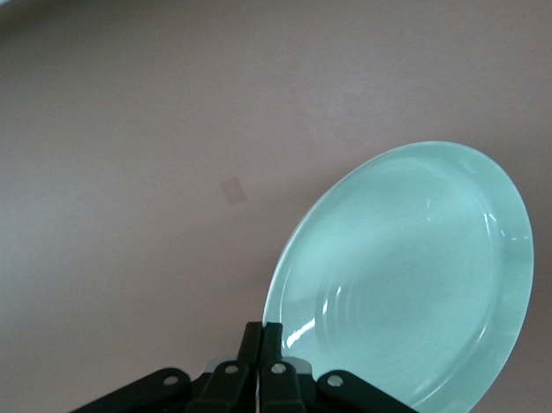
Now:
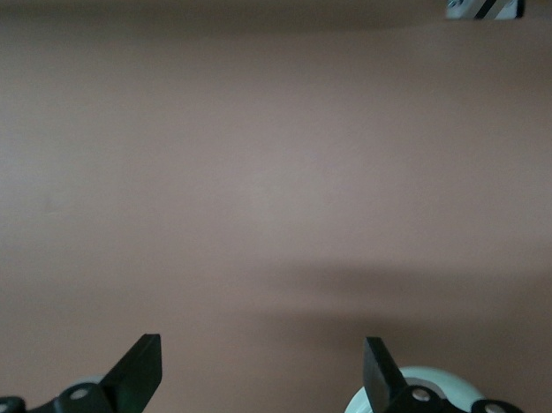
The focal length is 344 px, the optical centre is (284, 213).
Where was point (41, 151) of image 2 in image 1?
[191, 135]
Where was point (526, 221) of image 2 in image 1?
out of view
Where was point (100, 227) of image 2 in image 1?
[298, 195]
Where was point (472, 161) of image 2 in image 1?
out of view
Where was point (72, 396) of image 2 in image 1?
on the gripper
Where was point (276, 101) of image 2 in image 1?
out of view
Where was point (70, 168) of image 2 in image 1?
[234, 142]
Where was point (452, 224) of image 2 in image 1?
out of view
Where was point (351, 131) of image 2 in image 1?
out of view
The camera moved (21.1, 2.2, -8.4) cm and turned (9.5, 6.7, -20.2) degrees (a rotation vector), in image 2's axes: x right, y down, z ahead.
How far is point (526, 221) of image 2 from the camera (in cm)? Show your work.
Same point in image 1: out of view, so can't triangulate
Depth by eye ≈ 37.7 cm
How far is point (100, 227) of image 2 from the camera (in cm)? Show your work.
Same point in image 1: (298, 195)
Lens distortion: small
Corrected for the turn = (298, 195) rotated by (-9.5, -6.7, 20.2) degrees = (254, 250)
Disparity in x = 254 - 100 = 154 px
Pixels from centre = 254 - 284 = -30 px
Depth = (focal length · move right - pixels from centre · move ahead) / disparity = (344 · 21.1 - (-30) · (-8.4)) / 154 = (7258.4 - 252) / 154 = 7006.4 / 154 = 45.5 cm
